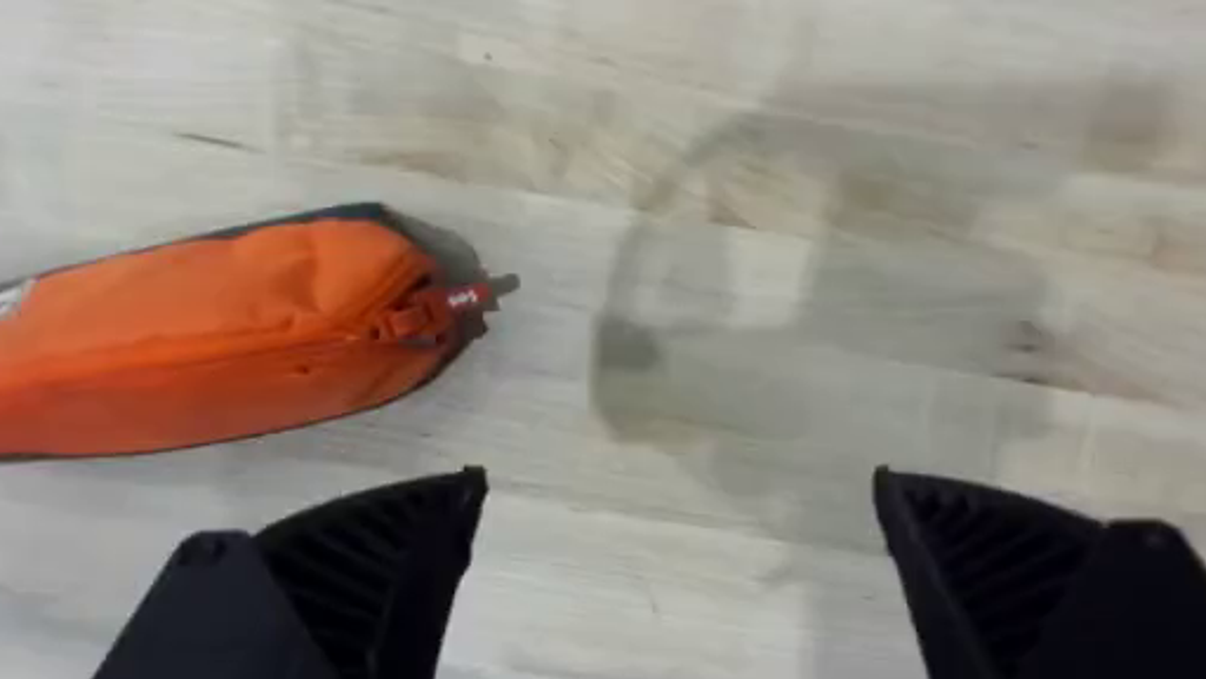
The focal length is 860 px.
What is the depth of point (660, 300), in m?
0.378
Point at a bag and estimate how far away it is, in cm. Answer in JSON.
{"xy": [229, 333], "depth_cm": 30.2}
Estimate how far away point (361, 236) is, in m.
0.333
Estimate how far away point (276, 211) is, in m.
0.376
